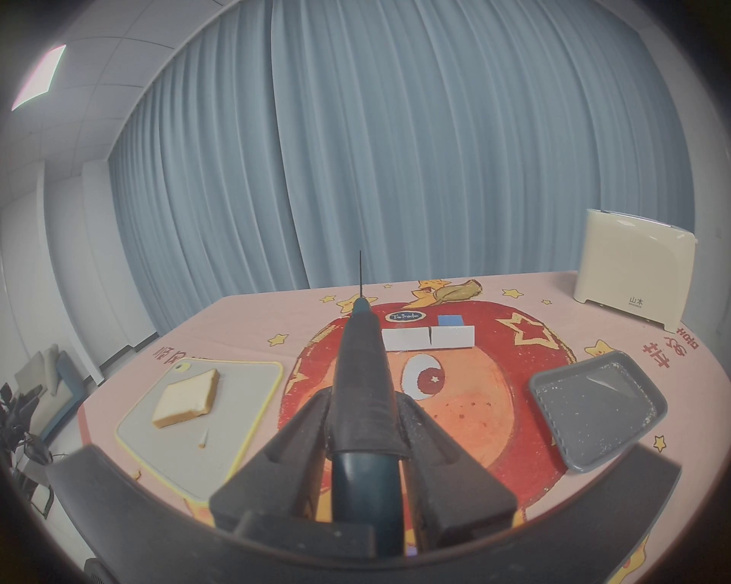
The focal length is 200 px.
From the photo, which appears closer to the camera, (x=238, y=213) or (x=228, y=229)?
(x=238, y=213)

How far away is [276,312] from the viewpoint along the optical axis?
0.43m

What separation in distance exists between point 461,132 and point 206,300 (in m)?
2.08

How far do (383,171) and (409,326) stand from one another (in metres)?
0.76

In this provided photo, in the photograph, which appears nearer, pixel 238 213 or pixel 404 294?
pixel 404 294

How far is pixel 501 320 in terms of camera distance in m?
0.26

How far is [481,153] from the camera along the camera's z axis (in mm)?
662

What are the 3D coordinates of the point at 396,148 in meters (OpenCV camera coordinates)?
(0.138, -0.620, 0.739)

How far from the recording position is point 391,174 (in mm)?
790

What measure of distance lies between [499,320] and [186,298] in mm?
2286

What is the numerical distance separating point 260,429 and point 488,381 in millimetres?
240

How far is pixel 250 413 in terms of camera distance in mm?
181

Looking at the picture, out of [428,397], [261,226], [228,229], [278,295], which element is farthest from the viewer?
[228,229]

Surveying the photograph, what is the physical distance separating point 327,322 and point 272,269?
922 millimetres

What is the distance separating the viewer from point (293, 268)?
3.440 feet

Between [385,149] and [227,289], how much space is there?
54.75 inches

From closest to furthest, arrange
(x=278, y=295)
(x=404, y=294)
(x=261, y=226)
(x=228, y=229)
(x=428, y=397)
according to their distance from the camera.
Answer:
(x=428, y=397), (x=404, y=294), (x=278, y=295), (x=261, y=226), (x=228, y=229)

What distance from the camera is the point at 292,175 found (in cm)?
83.8

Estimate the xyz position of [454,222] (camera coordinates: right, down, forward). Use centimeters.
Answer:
(39.2, -30.4, 79.9)

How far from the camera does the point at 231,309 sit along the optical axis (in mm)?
493

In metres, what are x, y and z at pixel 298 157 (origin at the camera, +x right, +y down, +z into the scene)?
(-0.319, -0.648, 0.820)

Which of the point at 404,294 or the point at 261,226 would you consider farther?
the point at 261,226

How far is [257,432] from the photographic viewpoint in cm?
16.0
